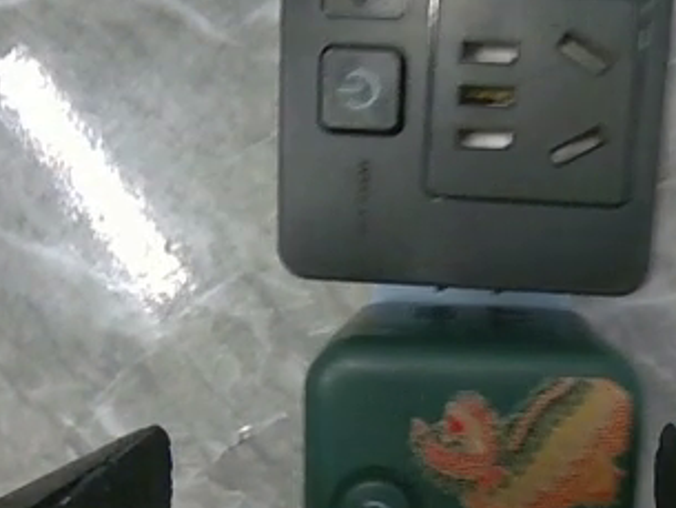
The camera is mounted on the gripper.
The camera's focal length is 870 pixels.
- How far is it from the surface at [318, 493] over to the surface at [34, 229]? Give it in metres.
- 0.13 m
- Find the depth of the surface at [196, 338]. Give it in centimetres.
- 23 cm
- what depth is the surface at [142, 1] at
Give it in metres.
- 0.23 m
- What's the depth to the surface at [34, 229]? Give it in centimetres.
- 24 cm
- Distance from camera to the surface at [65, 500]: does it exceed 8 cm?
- yep
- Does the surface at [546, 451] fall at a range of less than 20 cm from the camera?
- yep
